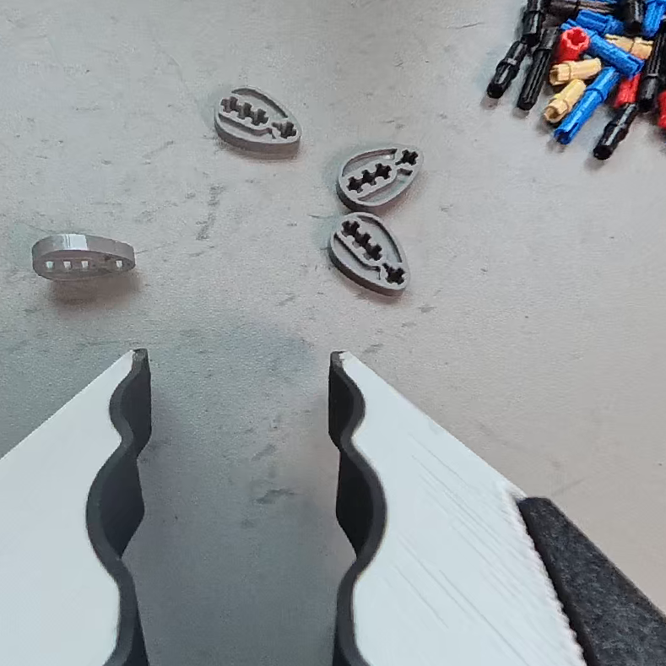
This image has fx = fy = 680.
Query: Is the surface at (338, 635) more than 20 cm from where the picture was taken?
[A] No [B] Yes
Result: [A] No
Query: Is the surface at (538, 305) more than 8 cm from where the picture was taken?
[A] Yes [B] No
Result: [A] Yes
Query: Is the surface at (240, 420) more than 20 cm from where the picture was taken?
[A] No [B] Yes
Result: [A] No
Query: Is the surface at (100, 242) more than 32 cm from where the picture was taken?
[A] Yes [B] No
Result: [B] No
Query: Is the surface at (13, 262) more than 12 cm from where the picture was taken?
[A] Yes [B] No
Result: [A] Yes
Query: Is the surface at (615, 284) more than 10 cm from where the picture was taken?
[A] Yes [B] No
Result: [A] Yes
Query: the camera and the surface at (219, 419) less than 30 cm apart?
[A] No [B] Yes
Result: [B] Yes
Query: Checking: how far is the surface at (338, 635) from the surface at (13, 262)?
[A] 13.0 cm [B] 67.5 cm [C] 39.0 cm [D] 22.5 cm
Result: [A] 13.0 cm
